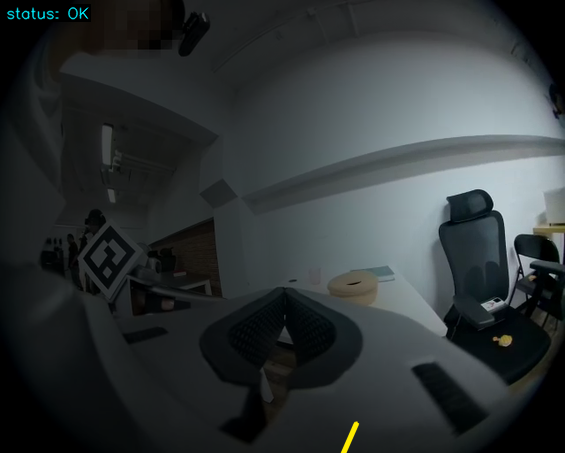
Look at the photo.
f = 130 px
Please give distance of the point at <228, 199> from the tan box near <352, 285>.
Around 1.168 meters.
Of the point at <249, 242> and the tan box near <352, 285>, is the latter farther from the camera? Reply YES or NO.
NO.
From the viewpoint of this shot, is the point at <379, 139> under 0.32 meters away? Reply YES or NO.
NO.
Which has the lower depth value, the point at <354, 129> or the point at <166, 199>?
The point at <354, 129>.
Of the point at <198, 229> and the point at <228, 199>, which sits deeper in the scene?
The point at <198, 229>.
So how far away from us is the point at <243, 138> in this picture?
Around 1.205 meters.
